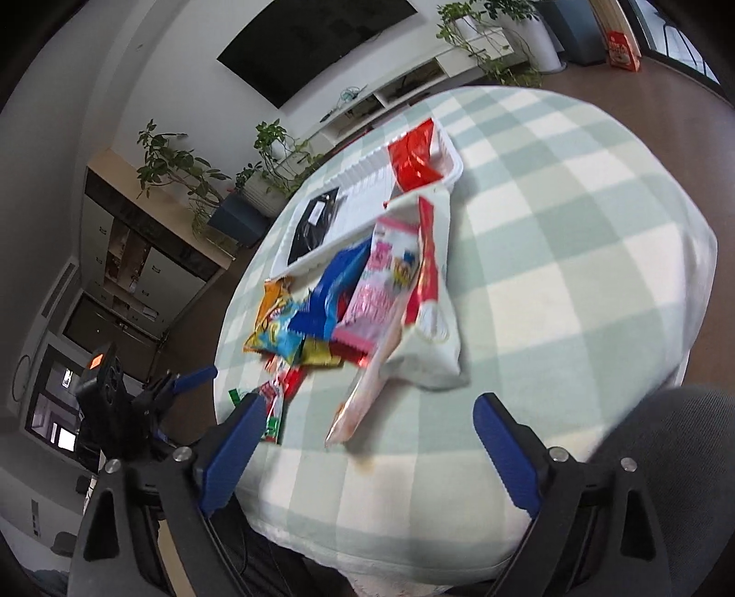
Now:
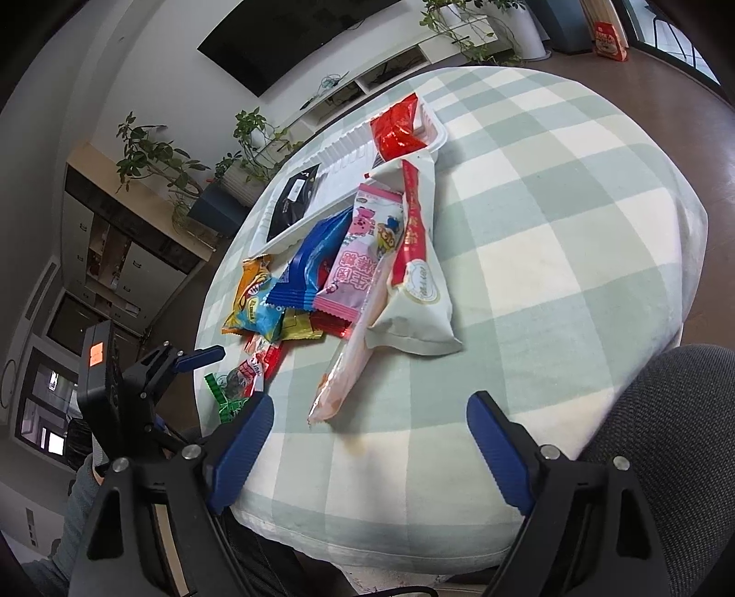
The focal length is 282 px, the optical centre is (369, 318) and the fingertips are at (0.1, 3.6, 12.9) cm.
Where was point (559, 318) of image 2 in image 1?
[559, 358]
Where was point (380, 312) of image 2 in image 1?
[394, 349]
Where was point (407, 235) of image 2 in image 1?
[421, 276]
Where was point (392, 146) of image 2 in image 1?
[409, 176]
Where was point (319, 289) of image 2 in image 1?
[338, 320]
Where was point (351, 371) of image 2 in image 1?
[365, 399]
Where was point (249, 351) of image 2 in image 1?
[269, 371]
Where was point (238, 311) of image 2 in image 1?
[260, 332]
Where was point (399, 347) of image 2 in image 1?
[411, 379]
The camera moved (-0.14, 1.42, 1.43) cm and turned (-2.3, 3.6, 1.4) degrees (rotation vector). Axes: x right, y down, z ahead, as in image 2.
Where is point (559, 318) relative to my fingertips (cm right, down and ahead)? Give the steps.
Match in image 1: (559, 358)
Lens distortion: too large to triangulate
Depth by eye ≈ 12.1 cm
Right of the camera ≈ 9.8 cm
Down from the camera ≈ 0.0 cm
From the fingertips = (right, down, depth) − fingertips = (9.8, 0.0, 12.1) − (0.1, 3.6, 12.9) = (9.7, -3.6, -0.8) cm
Between the fingers? no
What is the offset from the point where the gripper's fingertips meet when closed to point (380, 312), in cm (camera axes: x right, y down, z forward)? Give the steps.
Match in image 1: (394, 349)
Lens distortion: small
With the camera's turn undone = (394, 349) rotated by (2.3, -3.6, -1.4) degrees = (377, 337)
Shift in y = 337 − 312 = 25 px
Pixels from centre = 337 − 318 = 19 px
Depth = (focal length × move down − pixels from centre × move ahead) / shift = (282 × 1.42 − 19 × 1.43) / 25 = (400.44 − 27.17) / 25 = 373.27 / 25 = 14.9 cm
Right of the camera = (x − centre x) × depth / focal length = (380 − 369) × 14.9 / 282 = 0.6 cm
Down from the camera = (y − centre y) × depth / focal length = (312 − 318) × 14.9 / 282 = -0.3 cm
From the fingertips = (right, down, depth) − fingertips = (0.6, -0.3, 14.9) − (0.1, 3.6, 12.9) = (0.5, -3.9, 2.0) cm
Between the fingers? no
